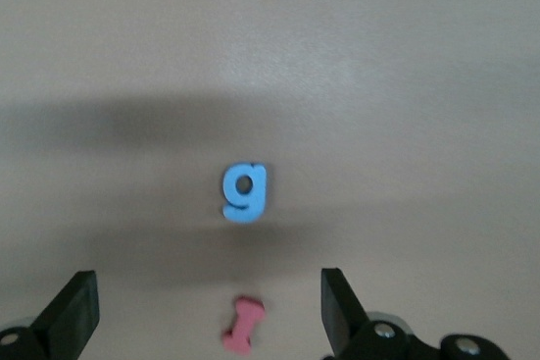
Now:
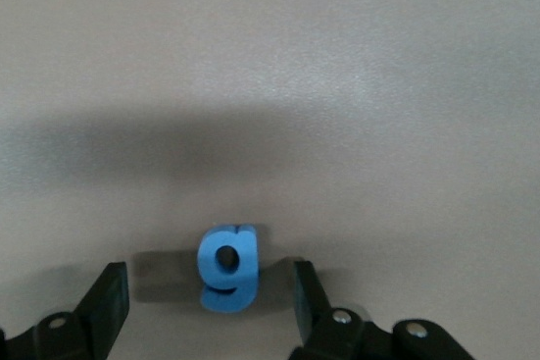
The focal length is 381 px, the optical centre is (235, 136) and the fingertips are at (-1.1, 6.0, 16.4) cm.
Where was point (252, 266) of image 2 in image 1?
[262, 191]
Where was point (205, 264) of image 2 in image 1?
[228, 185]
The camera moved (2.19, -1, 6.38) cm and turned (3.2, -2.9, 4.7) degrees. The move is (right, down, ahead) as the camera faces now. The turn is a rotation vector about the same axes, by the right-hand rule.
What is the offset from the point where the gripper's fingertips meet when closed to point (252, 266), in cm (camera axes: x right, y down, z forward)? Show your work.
In image 1: (262, 191)
Lens distortion: small
Without the rotation = (262, 191) rotated by (-3.2, 2.9, -4.7) degrees = (287, 210)
Shift in y = 210 - 266 = -56 px
Pixels from centre = 210 - 136 = 74 px
Depth = (focal length * move down - pixels from centre * move ahead) / shift = (381 * (-1) - 74 * 6.38) / (-56) = (-381 - 472.12) / (-56) = -853.12 / (-56) = 15.2 cm
Right of the camera = (x - centre x) * depth / focal length = (252 - 235) * 15.2 / 381 = 0.7 cm
Down from the camera = (y - centre y) * depth / focal length = (266 - 136) * 15.2 / 381 = 5.2 cm
Offset = (right, down, depth) - fingertips = (0.7, 5.2, 15.2) - (-1.1, 6.0, 16.4) = (1.8, -0.8, -1.2) cm
Between the fingers? yes
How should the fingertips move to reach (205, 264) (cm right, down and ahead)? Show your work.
In image 1: (228, 185)
Lens distortion: small
Without the rotation = (228, 185) rotated by (-3.2, 2.9, -4.7) degrees = (252, 206)
Shift in y = 206 - 264 = -58 px
Pixels from centre = 206 - 136 = 70 px
Depth = (focal length * move down - pixels from centre * move ahead) / shift = (381 * (-1) - 70 * 6.38) / (-58) = (-381 - 446.6) / (-58) = -827.6 / (-58) = 14.3 cm
Right of the camera = (x - centre x) * depth / focal length = (205 - 235) * 14.3 / 381 = -1.1 cm
Down from the camera = (y - centre y) * depth / focal length = (264 - 136) * 14.3 / 381 = 4.8 cm
Offset = (right, down, depth) - fingertips = (-1.1, 4.8, 14.3) - (-1.1, 6.0, 16.4) = (0.0, -1.2, -2.1) cm
Between the fingers? maybe
